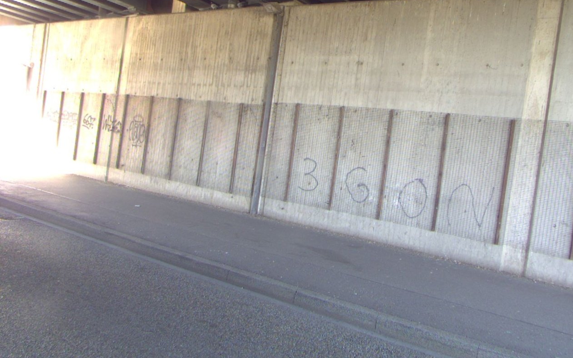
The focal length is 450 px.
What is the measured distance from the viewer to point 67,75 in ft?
47.4

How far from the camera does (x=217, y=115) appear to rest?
10.8 metres

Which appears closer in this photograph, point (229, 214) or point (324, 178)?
point (324, 178)

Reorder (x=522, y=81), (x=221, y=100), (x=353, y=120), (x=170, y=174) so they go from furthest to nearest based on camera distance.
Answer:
(x=170, y=174) → (x=221, y=100) → (x=353, y=120) → (x=522, y=81)

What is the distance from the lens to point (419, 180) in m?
7.94

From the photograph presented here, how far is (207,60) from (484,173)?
6.97m

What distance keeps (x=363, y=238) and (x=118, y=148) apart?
7.79 m

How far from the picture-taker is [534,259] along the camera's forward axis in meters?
6.84

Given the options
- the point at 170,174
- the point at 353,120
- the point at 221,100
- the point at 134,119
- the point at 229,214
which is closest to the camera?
the point at 353,120

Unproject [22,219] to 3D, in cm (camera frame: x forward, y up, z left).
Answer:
(788, -66, 443)

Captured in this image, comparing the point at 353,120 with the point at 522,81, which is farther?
the point at 353,120

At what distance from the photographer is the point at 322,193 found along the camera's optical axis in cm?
908

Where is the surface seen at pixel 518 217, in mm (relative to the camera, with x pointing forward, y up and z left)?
(7037, -603, -3749)

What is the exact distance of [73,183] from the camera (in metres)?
12.3

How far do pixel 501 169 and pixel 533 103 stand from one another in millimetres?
1122

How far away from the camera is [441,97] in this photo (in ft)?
25.5

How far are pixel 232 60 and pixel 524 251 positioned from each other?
7.29 meters

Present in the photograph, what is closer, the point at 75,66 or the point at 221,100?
the point at 221,100

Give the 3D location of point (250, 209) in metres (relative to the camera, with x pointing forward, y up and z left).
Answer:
(10.13, -0.65, 0.80)

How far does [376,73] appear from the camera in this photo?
852 cm

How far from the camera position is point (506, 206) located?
23.3ft

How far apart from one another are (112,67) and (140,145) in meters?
2.63

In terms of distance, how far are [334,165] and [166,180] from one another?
4.88m
